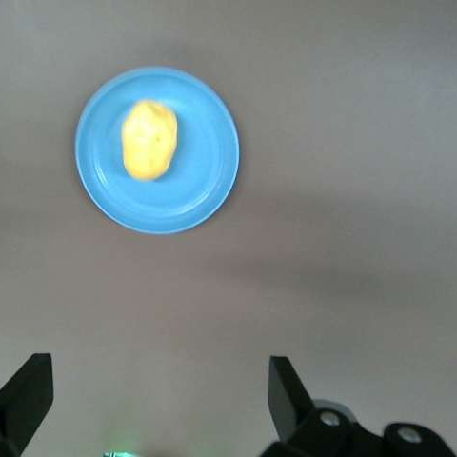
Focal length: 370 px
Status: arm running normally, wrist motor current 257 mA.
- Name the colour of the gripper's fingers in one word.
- Black
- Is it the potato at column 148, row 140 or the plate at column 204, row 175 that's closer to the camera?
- the potato
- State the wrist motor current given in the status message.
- The wrist motor current is 257 mA.
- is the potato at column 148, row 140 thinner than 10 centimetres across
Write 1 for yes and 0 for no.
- 1
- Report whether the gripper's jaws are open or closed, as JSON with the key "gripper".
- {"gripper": "open"}
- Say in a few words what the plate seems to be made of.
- Smooth plastic
